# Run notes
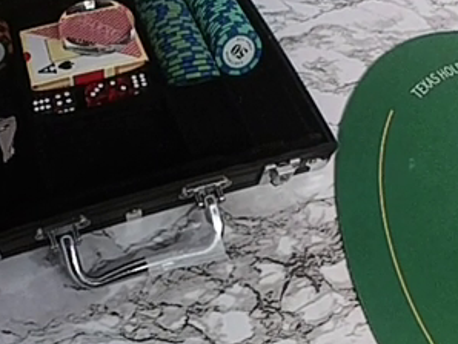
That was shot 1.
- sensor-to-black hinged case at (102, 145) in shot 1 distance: 35.3 cm
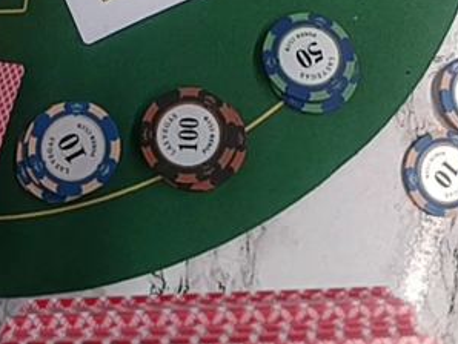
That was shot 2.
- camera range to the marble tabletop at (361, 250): 22.3 cm
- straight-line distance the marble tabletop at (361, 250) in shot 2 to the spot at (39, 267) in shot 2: 14.5 cm
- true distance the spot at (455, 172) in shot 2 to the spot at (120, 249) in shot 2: 15.4 cm
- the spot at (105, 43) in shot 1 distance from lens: 38.2 cm
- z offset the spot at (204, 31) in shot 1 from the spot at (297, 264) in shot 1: 6.2 cm
